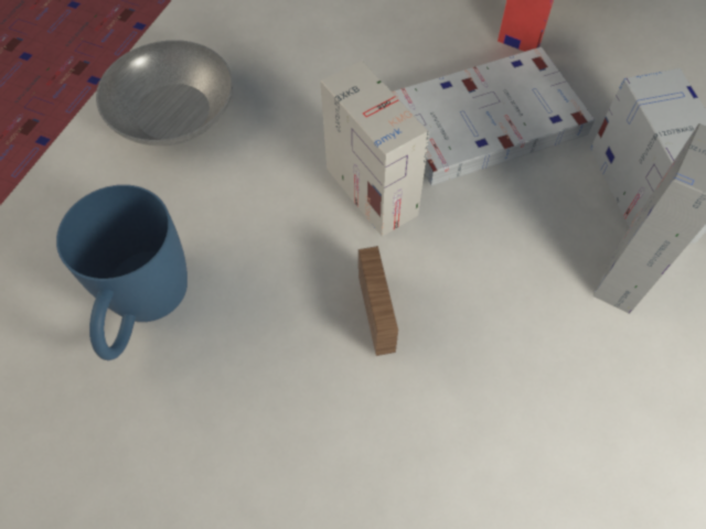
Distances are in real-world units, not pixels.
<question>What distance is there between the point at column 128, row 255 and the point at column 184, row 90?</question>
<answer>7 inches</answer>
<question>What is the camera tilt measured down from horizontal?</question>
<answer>61°</answer>
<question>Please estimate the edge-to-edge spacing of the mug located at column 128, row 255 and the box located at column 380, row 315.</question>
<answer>5 inches</answer>
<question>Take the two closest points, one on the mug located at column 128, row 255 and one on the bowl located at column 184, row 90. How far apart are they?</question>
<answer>3 inches</answer>
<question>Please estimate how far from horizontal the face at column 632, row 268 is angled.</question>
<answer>90°</answer>
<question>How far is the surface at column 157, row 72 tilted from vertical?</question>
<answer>49°</answer>
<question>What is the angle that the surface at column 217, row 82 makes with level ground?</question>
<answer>45°</answer>
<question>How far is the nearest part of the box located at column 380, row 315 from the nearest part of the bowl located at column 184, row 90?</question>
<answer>8 inches</answer>
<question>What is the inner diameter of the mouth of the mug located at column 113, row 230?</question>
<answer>3 inches</answer>
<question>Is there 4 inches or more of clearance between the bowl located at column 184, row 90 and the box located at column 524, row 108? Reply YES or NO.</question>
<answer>YES</answer>
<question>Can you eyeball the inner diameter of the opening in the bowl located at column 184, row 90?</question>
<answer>5 inches</answer>
